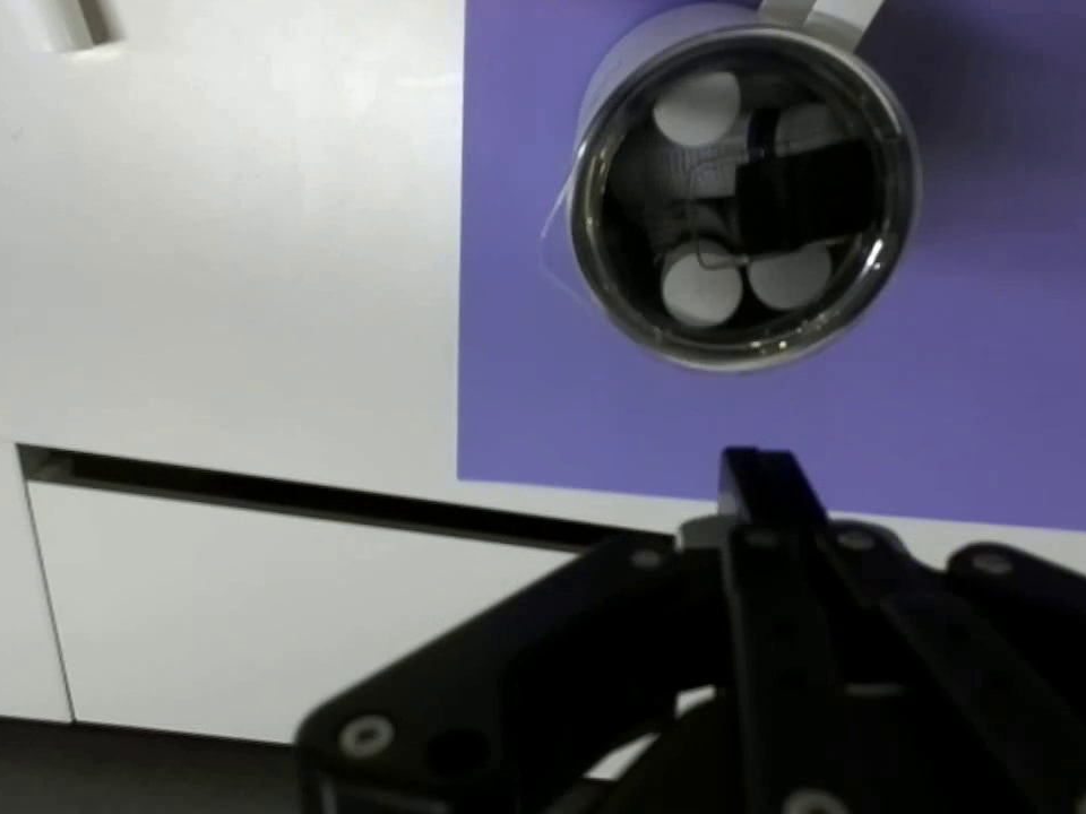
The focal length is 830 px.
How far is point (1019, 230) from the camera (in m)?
0.306
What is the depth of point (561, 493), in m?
0.365
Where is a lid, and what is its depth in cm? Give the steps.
Position in the image: (654, 185)
Endpoints: (593, 291), (894, 98)
Span in pixels = sqrt((894 - 593)**2 + (291 - 98)**2) = 358 px
Real span ~ 8.4 cm
Depth = focal length * real span / span in pixels = 830 * 8.4 / 358 = 19.5 cm
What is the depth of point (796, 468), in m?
0.158
